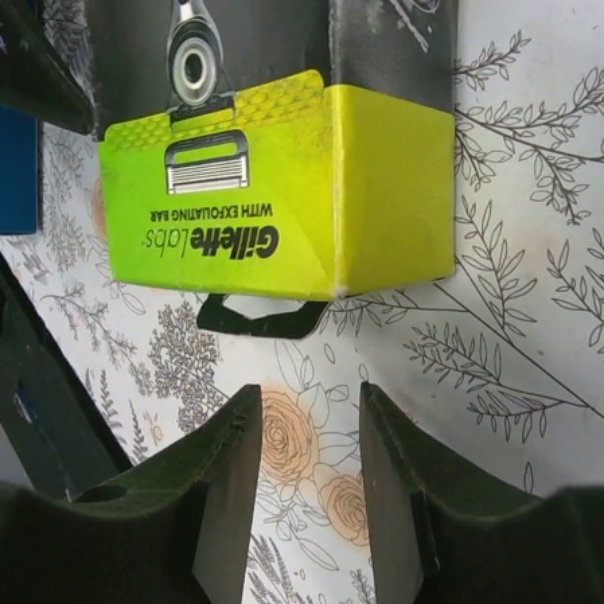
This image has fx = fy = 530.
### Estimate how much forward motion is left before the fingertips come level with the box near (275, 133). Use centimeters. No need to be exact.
Roughly 3cm.

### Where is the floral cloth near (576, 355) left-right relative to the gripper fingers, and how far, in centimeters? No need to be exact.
Just about 7cm right.

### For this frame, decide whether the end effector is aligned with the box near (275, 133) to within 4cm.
no

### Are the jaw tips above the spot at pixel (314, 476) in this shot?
Yes.

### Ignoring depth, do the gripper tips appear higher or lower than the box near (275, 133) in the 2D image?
The gripper tips are lower in the 2D image.

